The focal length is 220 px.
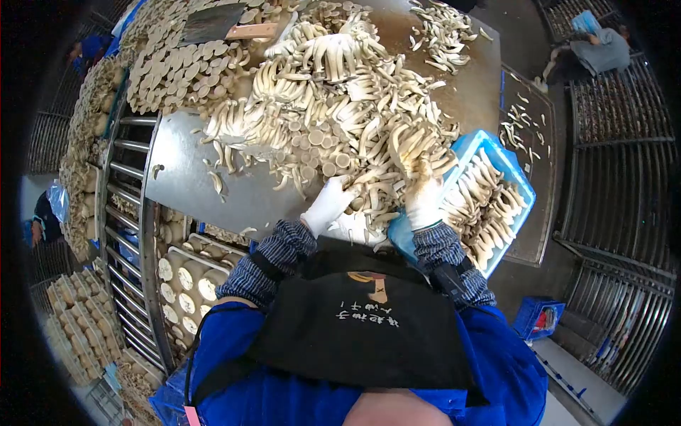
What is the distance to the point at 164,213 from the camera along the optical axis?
0.881 metres

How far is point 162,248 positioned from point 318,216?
48.97 inches

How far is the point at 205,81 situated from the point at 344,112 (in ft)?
1.168

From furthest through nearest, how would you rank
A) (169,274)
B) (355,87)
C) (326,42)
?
(169,274) → (355,87) → (326,42)

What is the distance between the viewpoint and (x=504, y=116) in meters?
0.745

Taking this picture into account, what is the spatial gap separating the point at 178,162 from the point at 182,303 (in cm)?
67.1

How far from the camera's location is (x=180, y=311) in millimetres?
745

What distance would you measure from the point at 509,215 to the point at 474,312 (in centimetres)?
41.0

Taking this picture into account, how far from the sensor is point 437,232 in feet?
1.251

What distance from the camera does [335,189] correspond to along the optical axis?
449mm

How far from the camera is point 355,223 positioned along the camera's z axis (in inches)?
25.22

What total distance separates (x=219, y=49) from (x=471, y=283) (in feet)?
2.277

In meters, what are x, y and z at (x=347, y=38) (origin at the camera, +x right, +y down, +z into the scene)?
(-0.012, -0.418, 0.400)

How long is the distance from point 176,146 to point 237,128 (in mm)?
429

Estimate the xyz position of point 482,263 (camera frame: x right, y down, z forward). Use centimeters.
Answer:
(37.0, 14.5, 52.7)

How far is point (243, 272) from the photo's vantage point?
0.357m

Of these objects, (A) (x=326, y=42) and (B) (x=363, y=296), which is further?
(A) (x=326, y=42)

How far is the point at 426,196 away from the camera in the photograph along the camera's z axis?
15.47 inches

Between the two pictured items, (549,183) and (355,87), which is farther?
(549,183)

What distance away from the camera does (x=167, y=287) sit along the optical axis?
733 mm

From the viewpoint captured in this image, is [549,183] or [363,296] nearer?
[363,296]

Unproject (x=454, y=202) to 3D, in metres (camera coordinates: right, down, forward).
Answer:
(0.263, -0.025, 0.519)

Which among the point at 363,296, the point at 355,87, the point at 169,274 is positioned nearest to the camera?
the point at 363,296
